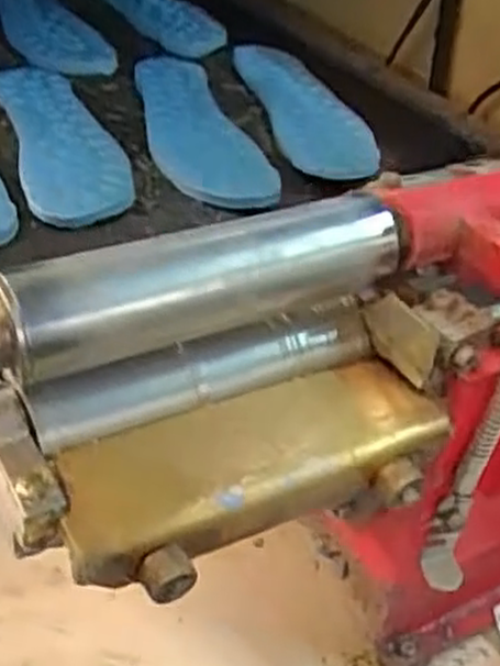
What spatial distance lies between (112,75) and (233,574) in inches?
18.57

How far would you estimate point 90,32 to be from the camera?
84.5cm

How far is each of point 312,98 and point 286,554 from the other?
0.417 metres

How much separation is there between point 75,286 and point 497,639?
346mm

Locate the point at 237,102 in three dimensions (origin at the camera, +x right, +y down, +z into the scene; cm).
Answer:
(-1.0, -19.9, 77.5)

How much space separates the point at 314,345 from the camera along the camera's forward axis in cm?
36.4

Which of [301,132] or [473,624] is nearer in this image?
[473,624]

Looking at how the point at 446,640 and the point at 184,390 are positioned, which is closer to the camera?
the point at 184,390

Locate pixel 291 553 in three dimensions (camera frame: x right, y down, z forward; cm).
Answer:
(2.6, 13.9, 52.6)

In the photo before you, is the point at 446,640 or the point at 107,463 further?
the point at 446,640

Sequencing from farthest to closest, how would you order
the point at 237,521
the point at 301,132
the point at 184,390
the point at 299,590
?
the point at 301,132 → the point at 299,590 → the point at 184,390 → the point at 237,521

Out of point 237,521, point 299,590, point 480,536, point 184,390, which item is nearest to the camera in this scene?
point 237,521

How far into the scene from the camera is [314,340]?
36.4cm

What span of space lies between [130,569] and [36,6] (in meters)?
0.724

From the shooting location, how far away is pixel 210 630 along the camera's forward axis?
482 mm

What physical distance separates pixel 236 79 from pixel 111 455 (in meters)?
0.561

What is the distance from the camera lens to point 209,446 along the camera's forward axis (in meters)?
0.314

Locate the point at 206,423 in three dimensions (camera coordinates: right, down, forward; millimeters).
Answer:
(-17, 35, 324)

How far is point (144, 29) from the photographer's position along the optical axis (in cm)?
90.2

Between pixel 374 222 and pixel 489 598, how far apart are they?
10.40 inches

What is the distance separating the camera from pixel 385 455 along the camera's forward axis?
33.0cm

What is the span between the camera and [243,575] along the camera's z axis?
0.515m

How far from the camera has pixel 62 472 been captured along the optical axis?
29.7 centimetres
